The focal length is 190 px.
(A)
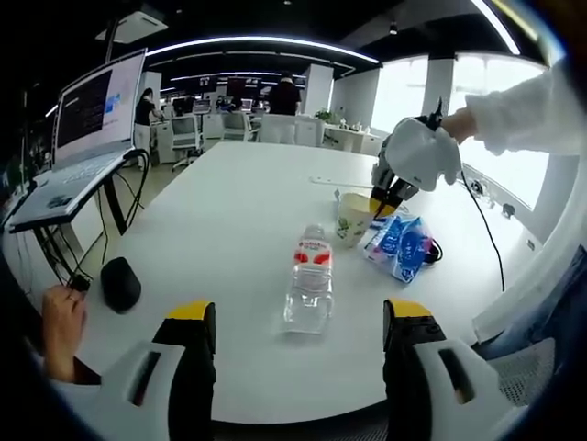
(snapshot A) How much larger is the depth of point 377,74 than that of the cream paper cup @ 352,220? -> 3214 millimetres more distance.
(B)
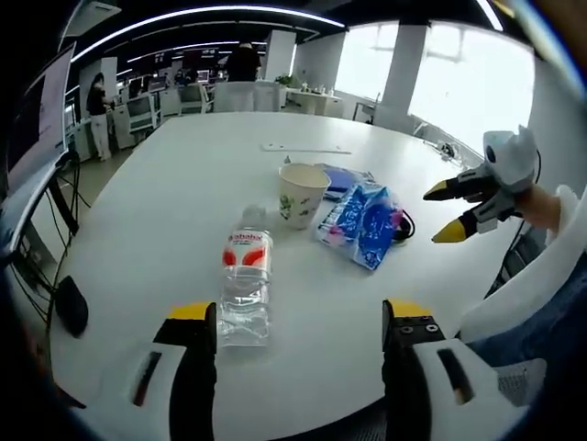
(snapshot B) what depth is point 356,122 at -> 1126 millimetres.
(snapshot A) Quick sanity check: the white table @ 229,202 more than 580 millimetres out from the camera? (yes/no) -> No.
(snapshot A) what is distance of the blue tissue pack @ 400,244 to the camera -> I'd estimate 302 millimetres.
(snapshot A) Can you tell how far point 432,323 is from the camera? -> Point 432,323 sits about 69 millimetres away.
